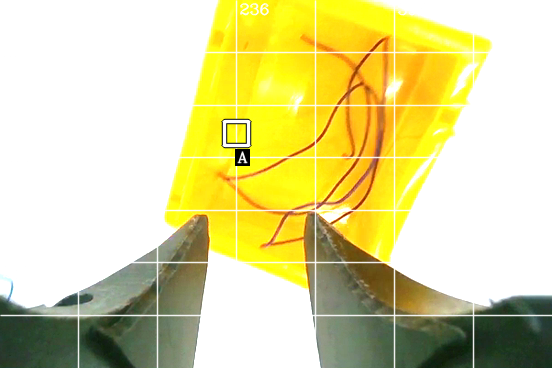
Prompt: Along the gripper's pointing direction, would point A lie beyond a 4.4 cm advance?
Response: Yep

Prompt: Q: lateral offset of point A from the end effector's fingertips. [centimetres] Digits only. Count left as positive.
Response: 1.1

